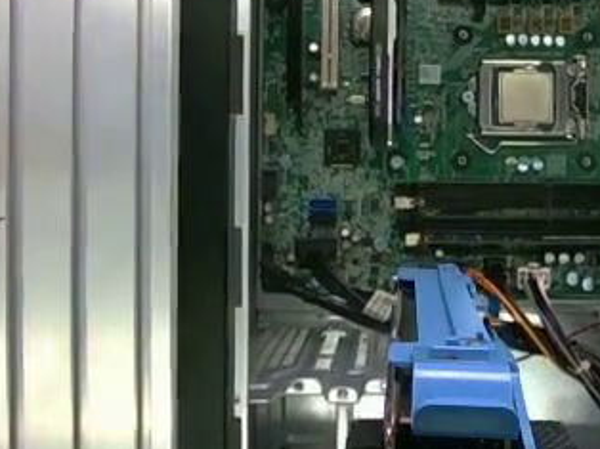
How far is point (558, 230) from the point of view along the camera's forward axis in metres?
0.43

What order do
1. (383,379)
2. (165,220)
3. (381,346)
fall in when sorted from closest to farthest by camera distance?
(383,379) → (381,346) → (165,220)

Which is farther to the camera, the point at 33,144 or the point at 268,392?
the point at 33,144

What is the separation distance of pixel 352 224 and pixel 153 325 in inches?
5.58

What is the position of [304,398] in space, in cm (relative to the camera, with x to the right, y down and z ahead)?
(0.4, 10.7, 48.1)

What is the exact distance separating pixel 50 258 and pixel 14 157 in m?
0.07

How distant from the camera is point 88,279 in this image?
496 mm

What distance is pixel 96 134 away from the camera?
19.30 inches

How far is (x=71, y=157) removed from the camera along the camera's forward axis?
49.3 centimetres

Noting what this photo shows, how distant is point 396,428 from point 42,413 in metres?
0.41

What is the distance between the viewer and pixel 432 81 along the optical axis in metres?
0.44

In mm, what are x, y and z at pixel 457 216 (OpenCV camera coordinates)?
(93, -5, 441)

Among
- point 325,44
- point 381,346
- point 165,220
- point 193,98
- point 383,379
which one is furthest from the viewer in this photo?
point 165,220

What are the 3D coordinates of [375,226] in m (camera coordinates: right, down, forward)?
(0.045, 0.001, 0.453)

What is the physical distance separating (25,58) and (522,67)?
1.011 feet

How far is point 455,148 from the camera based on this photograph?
0.44 m

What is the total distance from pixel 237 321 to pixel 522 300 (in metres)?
0.19

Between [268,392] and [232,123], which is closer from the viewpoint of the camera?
[232,123]

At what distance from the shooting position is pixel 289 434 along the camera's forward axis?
0.48 metres

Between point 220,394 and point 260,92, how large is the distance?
20.6 centimetres

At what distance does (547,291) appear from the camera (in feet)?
1.44

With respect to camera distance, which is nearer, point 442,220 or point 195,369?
point 195,369

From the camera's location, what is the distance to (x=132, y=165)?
48.8 centimetres
